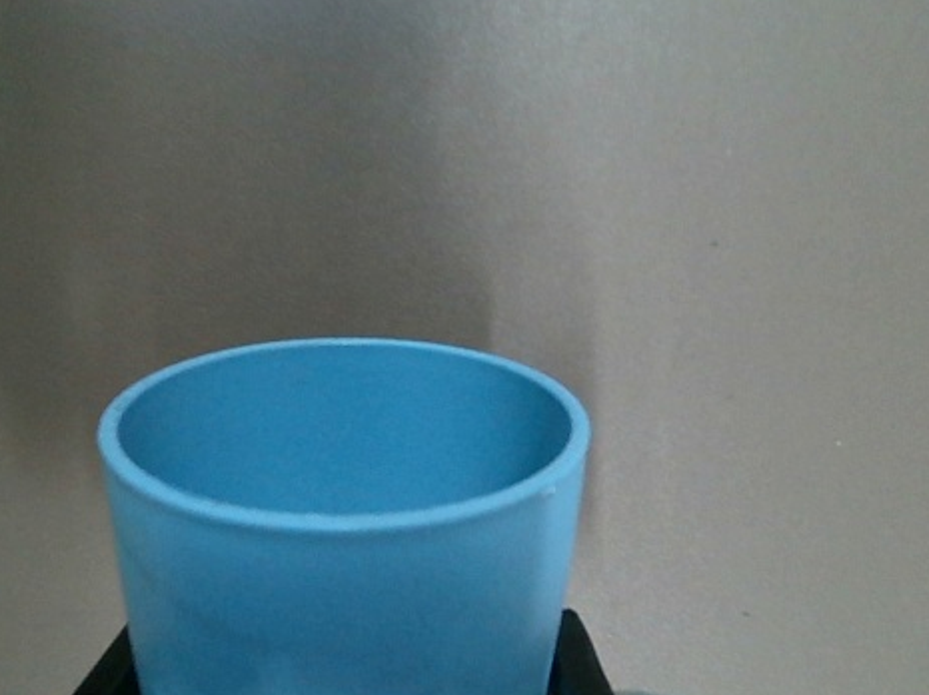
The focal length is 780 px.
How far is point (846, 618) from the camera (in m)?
0.182
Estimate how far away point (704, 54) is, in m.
0.170
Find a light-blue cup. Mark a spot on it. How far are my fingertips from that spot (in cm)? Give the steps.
Where the fingertips would meet: pixel (355, 650), depth ≈ 16.4 cm
Light-blue cup: pixel (358, 636), depth ≈ 10.6 cm
Ahead = object depth − fingertip depth = 10.6 − 16.4 = -5.8 cm
Right of the fingertips ≈ 0.4 cm
Down from the fingertips ≈ -2.3 cm
Distance = √(ahead² + right² + down²) = √((-5.8)² + 0.4² + (-2.3)²) = 6.3 cm
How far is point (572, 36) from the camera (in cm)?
17.0
